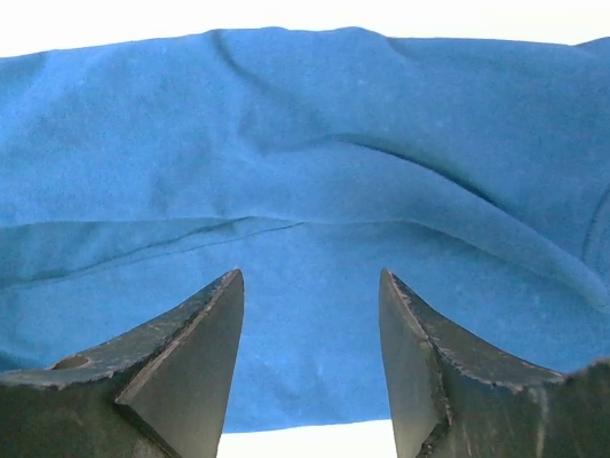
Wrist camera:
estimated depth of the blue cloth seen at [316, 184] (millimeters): 208
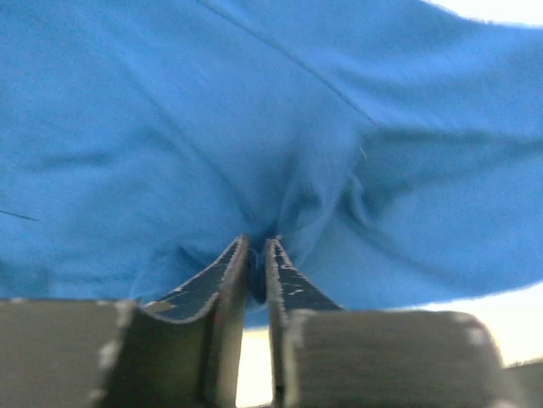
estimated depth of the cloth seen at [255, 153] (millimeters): 197
